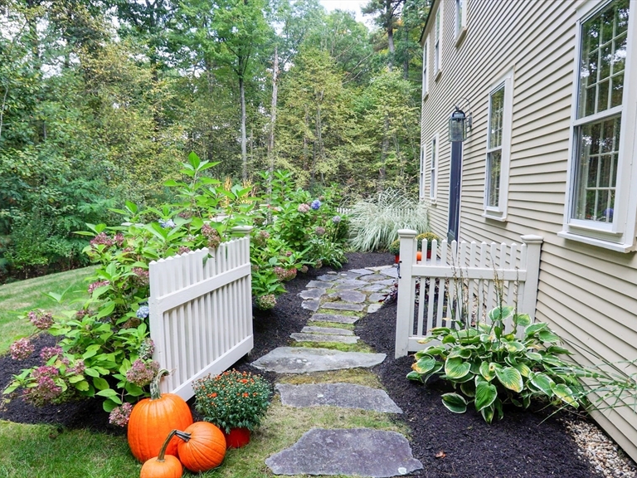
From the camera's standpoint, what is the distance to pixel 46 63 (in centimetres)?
854

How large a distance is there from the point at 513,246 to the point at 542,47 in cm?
178

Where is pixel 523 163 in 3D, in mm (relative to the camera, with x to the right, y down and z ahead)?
(1888, -697, 3650)

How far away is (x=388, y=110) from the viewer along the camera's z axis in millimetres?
15307

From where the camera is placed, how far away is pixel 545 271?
2989 mm

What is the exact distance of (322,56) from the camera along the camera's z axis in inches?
642

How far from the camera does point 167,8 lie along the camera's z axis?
16.6 metres

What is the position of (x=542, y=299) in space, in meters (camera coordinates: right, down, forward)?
(1.71, 0.46, 3.03)

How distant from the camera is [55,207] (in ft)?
27.3

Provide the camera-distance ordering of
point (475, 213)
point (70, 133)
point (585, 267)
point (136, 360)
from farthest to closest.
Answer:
point (70, 133), point (475, 213), point (585, 267), point (136, 360)

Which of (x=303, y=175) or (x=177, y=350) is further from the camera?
(x=303, y=175)

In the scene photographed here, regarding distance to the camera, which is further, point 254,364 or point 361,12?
point 361,12

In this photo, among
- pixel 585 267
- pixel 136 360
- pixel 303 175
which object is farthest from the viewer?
pixel 303 175

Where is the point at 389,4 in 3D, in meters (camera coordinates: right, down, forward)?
(3.23, -10.62, 18.18)

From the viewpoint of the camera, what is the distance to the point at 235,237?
3260 millimetres

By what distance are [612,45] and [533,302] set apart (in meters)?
1.80

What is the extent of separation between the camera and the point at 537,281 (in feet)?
10.1

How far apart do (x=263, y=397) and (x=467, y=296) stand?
1588 mm

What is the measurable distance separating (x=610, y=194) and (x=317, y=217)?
435 cm

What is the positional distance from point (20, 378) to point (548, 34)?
14.0 feet

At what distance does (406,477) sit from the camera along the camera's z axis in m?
1.84

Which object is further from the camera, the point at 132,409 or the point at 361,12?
the point at 361,12

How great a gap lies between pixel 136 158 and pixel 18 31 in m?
3.36
